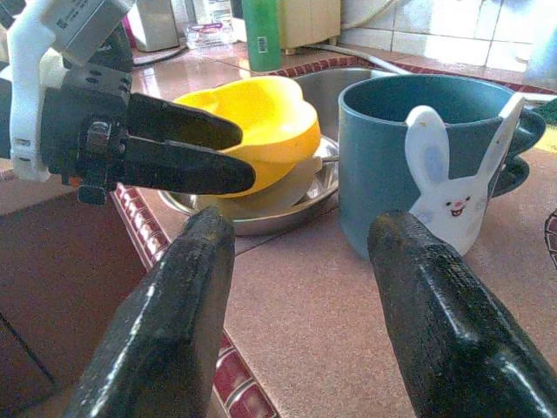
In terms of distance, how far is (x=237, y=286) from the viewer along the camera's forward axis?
209mm

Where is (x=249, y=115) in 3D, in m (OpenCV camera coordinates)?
(-0.023, -0.070, 0.281)

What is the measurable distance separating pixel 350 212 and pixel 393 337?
4.31 inches

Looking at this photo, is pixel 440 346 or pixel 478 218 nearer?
pixel 440 346

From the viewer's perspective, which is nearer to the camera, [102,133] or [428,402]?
[428,402]

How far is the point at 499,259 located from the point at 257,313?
0.474 feet

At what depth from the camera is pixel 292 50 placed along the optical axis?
707 mm

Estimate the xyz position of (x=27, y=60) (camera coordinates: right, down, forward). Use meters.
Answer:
(-0.106, -0.060, 0.147)

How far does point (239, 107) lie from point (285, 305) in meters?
0.163

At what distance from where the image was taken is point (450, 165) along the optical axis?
143mm

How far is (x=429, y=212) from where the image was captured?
0.157 meters

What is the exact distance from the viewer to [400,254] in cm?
7.9

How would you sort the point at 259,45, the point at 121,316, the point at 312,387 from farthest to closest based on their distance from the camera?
the point at 259,45, the point at 312,387, the point at 121,316

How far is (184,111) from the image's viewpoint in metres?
0.240

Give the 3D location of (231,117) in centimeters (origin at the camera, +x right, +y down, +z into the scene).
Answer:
(-3.8, -6.8, 28.4)

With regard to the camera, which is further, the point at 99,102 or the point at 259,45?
the point at 259,45

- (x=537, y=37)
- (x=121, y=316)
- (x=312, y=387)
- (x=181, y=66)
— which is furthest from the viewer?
(x=181, y=66)

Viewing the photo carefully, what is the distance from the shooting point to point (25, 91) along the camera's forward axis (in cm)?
15.1

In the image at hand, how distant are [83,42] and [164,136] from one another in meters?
0.094

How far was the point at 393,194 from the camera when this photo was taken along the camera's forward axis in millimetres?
160

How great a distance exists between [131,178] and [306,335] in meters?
0.118

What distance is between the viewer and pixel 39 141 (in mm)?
164

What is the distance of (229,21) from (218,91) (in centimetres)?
71.0
